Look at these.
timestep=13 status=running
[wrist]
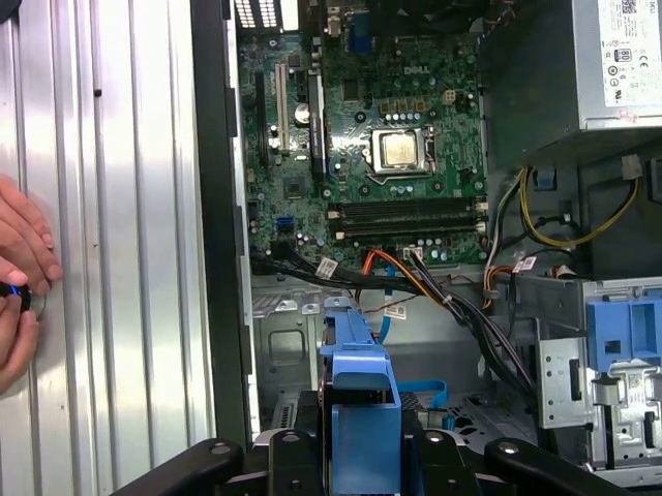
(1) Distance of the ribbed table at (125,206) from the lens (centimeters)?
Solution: 43.2
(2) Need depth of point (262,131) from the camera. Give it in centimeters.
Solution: 41.6
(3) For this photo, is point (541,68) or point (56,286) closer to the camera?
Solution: point (541,68)
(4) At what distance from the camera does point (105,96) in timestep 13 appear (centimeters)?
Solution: 43.3
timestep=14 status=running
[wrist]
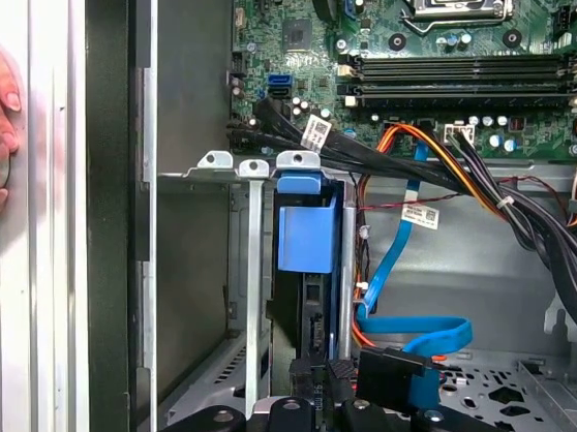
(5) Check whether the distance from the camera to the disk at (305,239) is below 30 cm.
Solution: Yes
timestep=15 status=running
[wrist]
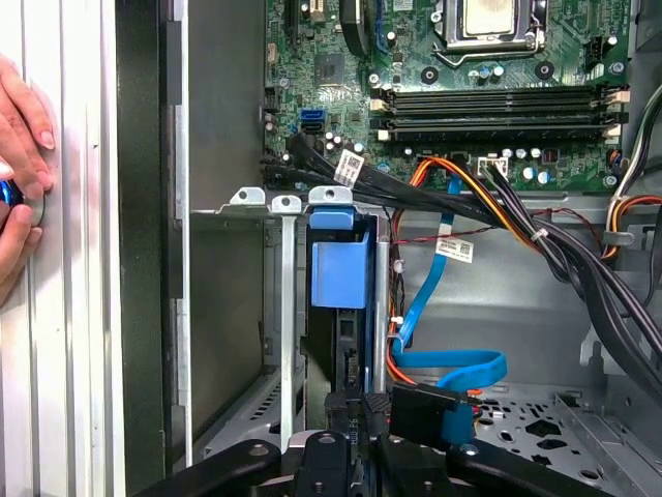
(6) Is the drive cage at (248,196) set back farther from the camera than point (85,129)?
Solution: No
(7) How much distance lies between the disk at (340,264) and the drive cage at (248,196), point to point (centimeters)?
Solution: 4.6
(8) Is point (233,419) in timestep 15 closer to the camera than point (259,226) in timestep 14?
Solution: No
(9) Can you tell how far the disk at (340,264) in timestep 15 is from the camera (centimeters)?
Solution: 16.5
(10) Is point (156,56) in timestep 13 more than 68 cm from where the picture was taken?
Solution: No
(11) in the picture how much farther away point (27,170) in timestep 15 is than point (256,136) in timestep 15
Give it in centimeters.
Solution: 5.2
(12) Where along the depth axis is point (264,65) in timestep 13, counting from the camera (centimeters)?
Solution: 41.8
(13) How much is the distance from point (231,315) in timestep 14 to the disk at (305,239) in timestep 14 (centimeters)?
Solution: 18.7
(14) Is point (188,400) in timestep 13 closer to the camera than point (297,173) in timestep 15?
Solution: No
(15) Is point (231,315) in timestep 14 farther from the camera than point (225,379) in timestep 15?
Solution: Yes
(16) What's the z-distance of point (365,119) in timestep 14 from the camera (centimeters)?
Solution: 29.1
